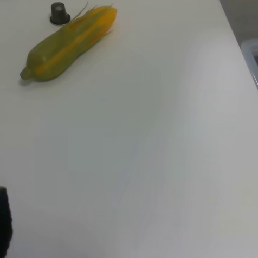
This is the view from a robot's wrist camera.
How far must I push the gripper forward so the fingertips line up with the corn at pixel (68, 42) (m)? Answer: 0.408 meters
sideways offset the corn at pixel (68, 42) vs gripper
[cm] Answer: 10.6 centimeters left
